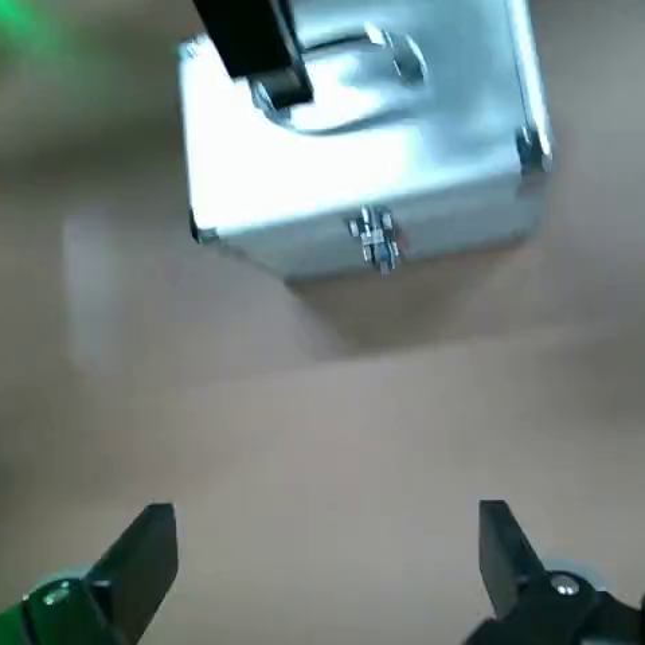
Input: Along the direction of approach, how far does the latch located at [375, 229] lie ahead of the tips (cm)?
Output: Roughly 20.8 centimeters.
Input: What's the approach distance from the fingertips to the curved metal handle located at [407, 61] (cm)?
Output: Roughly 18.8 centimeters.
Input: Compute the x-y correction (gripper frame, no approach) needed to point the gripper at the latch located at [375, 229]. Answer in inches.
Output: Right 0.7 inches, then up 3.8 inches.
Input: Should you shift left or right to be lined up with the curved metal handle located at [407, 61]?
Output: Right.
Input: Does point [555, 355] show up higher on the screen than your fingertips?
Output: Yes.
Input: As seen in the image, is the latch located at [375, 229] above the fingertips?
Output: Yes.
